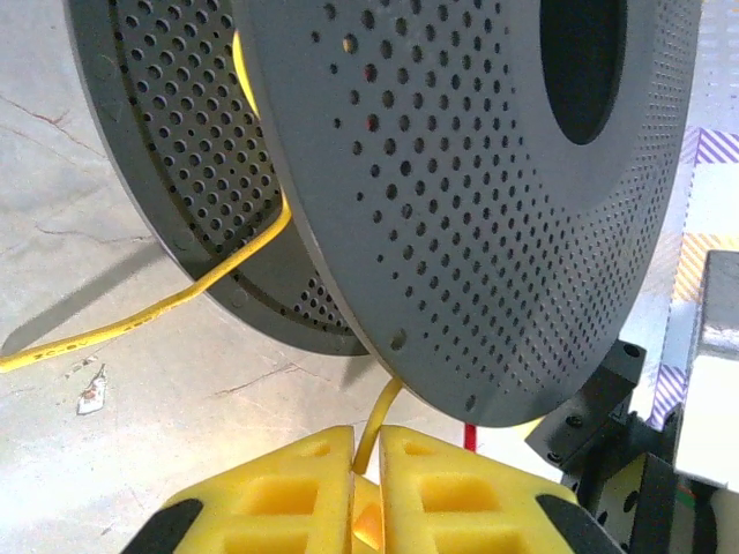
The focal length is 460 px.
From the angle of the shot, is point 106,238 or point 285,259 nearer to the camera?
point 106,238

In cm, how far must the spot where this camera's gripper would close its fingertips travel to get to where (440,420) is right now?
12.6

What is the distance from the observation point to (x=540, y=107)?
95mm

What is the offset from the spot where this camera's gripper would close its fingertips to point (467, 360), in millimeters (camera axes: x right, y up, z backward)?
(21, 18, -1)

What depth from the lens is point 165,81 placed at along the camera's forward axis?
0.104 m

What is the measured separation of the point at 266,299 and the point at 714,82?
66.9 centimetres

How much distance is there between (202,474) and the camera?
0.418ft

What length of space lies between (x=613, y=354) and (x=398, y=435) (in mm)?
117

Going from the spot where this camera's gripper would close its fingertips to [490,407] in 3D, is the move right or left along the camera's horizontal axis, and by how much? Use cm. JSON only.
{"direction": "right", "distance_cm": 2.8}

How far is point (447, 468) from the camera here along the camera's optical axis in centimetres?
7.2

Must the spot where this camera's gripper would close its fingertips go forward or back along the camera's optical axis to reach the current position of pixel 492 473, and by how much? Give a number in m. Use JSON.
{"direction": "back", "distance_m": 0.023}

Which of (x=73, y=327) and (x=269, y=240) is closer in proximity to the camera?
(x=73, y=327)

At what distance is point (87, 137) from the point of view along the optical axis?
0.096 meters

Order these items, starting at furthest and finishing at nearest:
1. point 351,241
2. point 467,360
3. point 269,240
1. point 269,240
2. point 467,360
3. point 351,241

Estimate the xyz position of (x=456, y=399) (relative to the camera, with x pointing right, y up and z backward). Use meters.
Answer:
(0.019, -0.025, -0.094)

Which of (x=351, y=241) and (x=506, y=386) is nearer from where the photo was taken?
(x=351, y=241)

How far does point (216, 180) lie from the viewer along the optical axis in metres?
0.117

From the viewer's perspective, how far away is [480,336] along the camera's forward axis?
9.6 cm

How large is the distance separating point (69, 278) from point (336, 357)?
0.085m

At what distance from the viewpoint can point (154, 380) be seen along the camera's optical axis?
11.4cm

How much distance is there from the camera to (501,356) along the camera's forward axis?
0.337 feet

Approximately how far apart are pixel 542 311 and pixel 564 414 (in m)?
0.087

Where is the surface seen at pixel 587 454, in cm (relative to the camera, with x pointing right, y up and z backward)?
(8.9, -6.9, -17.8)

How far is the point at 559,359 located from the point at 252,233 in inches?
3.63

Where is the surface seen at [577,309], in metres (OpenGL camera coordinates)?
(0.060, -0.009, -0.127)

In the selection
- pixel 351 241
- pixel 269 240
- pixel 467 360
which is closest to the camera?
pixel 351 241

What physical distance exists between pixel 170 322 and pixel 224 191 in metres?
0.037
